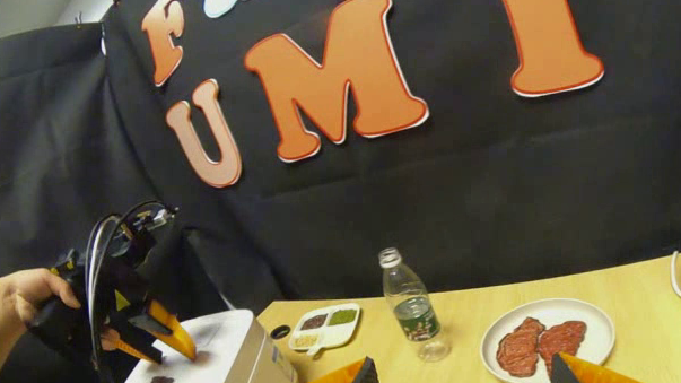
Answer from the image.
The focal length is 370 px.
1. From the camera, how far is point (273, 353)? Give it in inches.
approx. 20.0 inches
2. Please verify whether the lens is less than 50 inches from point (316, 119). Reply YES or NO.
YES
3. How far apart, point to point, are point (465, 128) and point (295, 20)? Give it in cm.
approx. 42.5 centimeters
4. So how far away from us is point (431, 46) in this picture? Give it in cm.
approx. 56.3 centimeters
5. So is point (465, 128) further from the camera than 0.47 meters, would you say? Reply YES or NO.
YES
